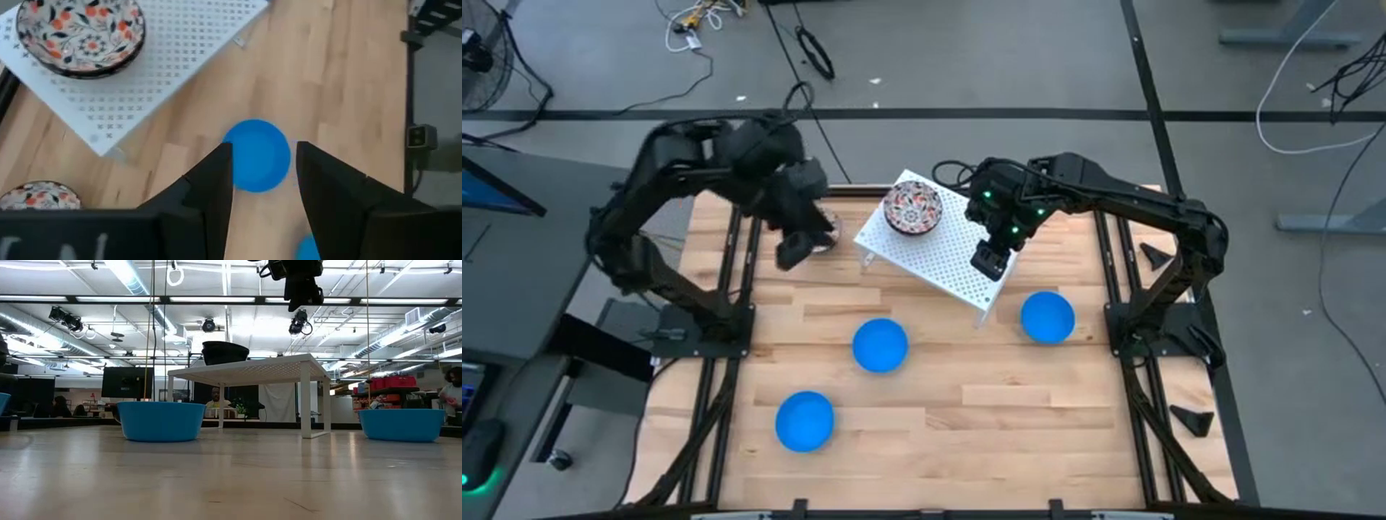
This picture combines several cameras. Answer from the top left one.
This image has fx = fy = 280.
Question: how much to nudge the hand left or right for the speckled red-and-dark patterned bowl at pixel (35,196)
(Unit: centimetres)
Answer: 31cm left

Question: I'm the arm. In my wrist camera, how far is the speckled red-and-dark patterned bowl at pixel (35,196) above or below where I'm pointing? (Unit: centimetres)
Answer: 20cm down

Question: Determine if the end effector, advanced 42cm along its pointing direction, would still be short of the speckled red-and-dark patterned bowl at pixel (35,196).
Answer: no

